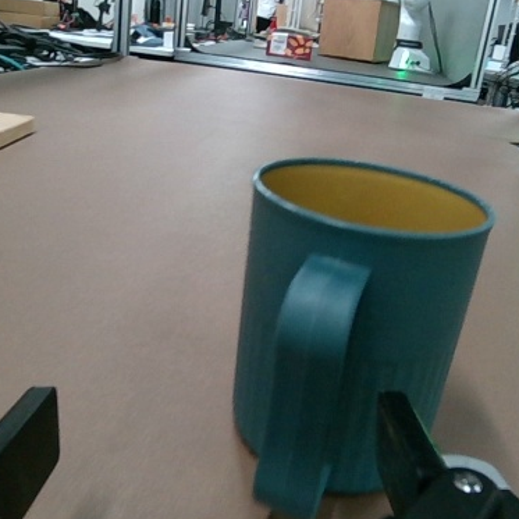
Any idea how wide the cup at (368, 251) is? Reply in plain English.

My estimate is 7.0 centimeters.

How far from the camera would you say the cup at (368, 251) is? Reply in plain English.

Around 14.6 centimeters.

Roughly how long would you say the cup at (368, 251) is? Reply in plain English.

About 11.8 centimeters.

